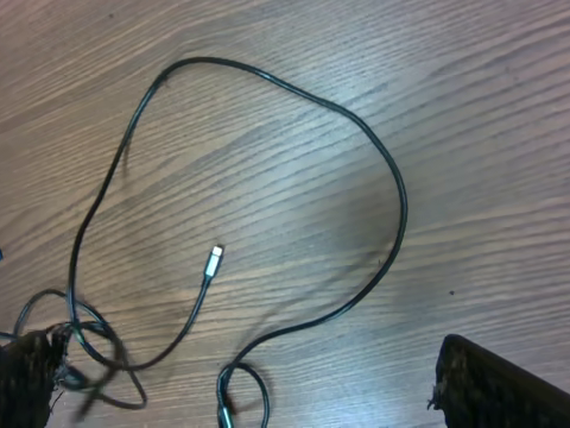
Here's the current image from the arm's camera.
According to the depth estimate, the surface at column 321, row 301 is 34.0 cm from the camera.
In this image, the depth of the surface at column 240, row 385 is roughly 36.4 cm.
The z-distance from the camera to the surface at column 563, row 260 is 30.6 cm.
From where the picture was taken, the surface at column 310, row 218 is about 33.2 cm away.
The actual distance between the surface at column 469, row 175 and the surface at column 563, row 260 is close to 9.3 cm.
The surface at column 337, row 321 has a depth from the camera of 34.0 cm.
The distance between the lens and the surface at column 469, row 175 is 30.8 cm.
